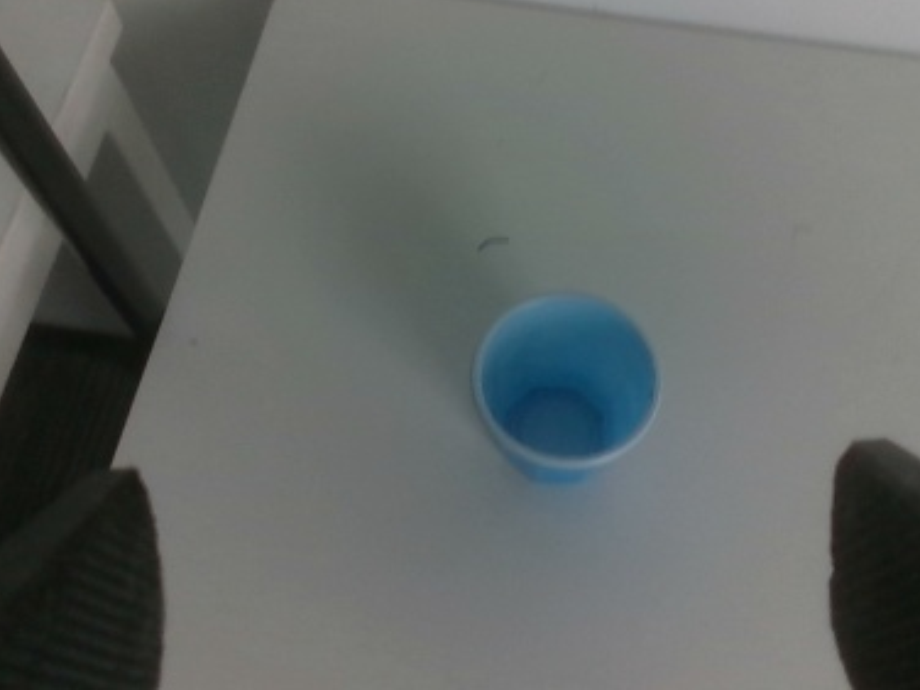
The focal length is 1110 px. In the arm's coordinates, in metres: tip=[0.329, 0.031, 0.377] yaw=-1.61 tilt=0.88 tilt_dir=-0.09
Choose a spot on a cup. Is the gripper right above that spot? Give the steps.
Cup: at (566, 390)
Where the gripper would land: below the picture
Offset right in the picture ≈ 0.055 m
Offset up in the picture ≈ 0.161 m
Picture right, in the arm's axes = (cos(yaw), sin(yaw)) = (cos(-1.61), sin(-1.61)) = (-0.039, -0.999)
Picture up, in the arm's axes = (-sin(yaw), cos(yaw)) = (0.999, -0.039)
Move = offset right * picture right + offset up * picture up = 0.055 * (-0.039, -0.999) + 0.161 * (0.999, -0.039) = (0.159, -0.061) m
Target = tip + move = (0.329, 0.031) + (0.159, -0.061) = (0.488, -0.030) m
Length of the move = sqrt(0.159^2 + (-0.061)^2) = 0.170 m
Lined up (within 0.02 m)? 0.170 >= 0.02, so no
